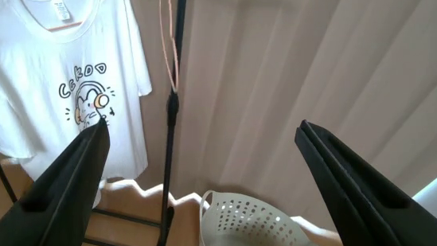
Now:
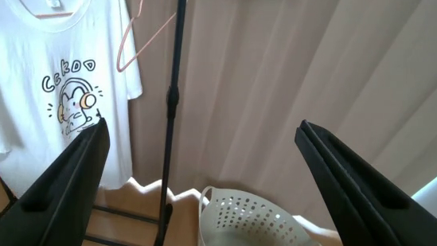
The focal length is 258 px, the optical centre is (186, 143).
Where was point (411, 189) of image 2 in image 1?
[412, 190]
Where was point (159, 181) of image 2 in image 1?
[160, 185]
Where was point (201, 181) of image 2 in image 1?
[202, 185]
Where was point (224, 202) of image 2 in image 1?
[224, 206]
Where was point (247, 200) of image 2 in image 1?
[248, 203]
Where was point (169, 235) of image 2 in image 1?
[171, 238]
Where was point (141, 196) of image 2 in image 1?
[142, 199]
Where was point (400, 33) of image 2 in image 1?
[395, 41]
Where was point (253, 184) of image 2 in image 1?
[254, 187]
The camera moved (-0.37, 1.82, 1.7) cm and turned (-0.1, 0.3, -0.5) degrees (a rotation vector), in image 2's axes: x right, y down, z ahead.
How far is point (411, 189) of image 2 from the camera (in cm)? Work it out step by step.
Match in image 1: (412, 190)
Lens distortion: small
Without the rotation = (412, 190) rotated by (0.1, -0.3, 0.5) degrees = (409, 191)
Parallax in x = 409 - 411 = -2 px, too small to triangulate
Depth by eye ~ 108.8 cm
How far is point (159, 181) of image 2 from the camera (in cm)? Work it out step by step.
Match in image 1: (160, 185)
Lens distortion: small
Without the rotation = (160, 185) rotated by (0.1, -0.3, 0.5) degrees = (158, 184)
Parallax in y = 184 - 181 = 3 px, too small to triangulate
Depth by eye ~ 146.1 cm
